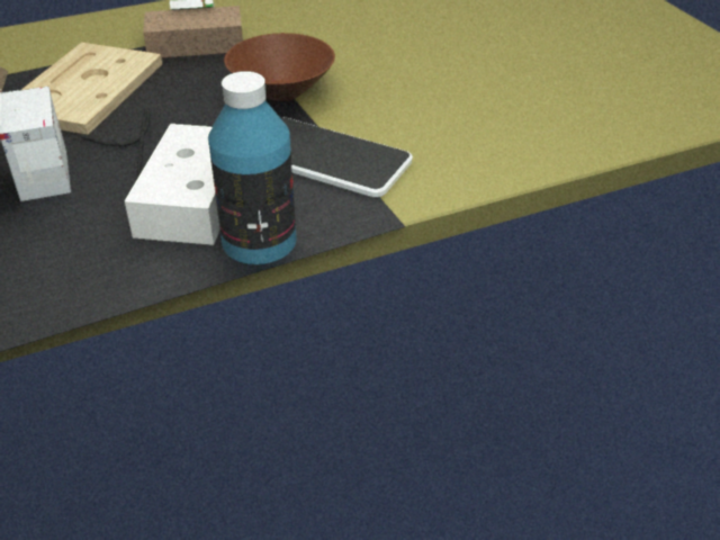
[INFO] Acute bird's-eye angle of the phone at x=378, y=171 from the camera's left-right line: 28°
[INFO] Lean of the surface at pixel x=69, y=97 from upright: 90°
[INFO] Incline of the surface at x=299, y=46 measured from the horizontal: 50°
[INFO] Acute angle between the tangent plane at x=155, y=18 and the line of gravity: 90°
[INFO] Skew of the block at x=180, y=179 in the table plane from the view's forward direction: 8°
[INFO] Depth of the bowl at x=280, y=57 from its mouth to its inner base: 3.6 cm
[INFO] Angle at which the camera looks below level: 41°
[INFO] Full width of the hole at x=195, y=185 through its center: 1.5 cm
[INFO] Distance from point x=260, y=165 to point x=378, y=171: 16.9 cm
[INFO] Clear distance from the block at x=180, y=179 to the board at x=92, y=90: 10.3 cm
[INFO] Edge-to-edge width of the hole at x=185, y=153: 1.6 cm
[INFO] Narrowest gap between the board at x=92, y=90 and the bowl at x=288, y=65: 9.7 cm
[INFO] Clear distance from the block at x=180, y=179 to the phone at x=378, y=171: 0.6 cm
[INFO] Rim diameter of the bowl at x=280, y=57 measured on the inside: 10.8 cm
